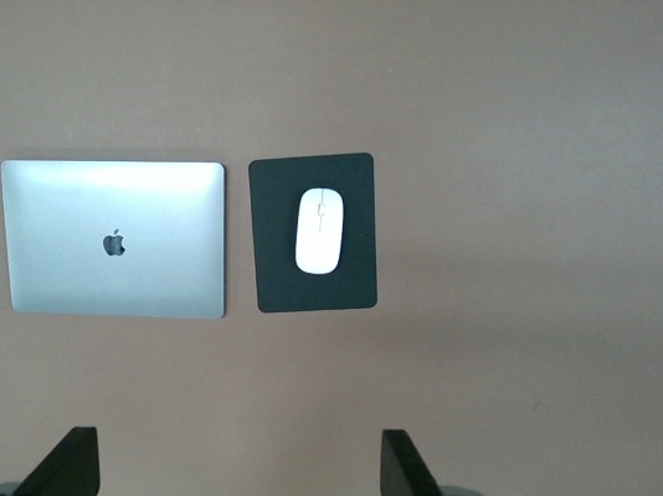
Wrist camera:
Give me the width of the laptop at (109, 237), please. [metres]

0.210

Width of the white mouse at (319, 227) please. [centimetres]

5.8

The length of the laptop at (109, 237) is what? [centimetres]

30.4

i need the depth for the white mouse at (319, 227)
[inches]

24.6

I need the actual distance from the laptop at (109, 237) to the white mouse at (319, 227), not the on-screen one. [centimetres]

28.3

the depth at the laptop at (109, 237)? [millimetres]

653

